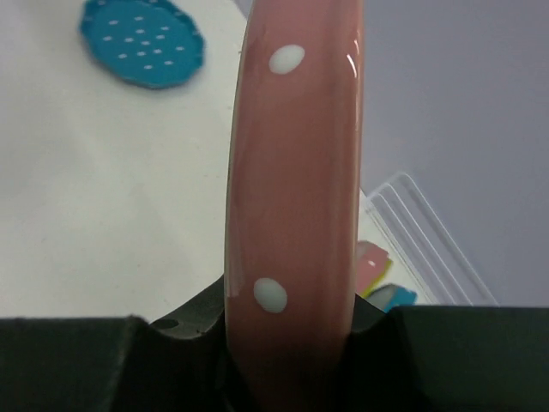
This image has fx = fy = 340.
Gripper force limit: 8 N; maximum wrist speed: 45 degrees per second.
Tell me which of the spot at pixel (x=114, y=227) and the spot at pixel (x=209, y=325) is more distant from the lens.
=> spot at pixel (x=114, y=227)
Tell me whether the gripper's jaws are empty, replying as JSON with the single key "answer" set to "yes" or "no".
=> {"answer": "no"}
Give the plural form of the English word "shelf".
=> The plural of "shelf" is "shelves".
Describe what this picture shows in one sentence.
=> A gripper holds a shiny pink object with white spots up close to the camera, with a white surface, a blue scalloped item with pale marks, a clear ridged rack-like item and a few colourful pieces behind it.
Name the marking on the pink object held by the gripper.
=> White spots
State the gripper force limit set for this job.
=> The gripper force limit is 8 N.
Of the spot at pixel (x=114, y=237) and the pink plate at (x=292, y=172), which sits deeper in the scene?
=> spot at pixel (x=114, y=237)
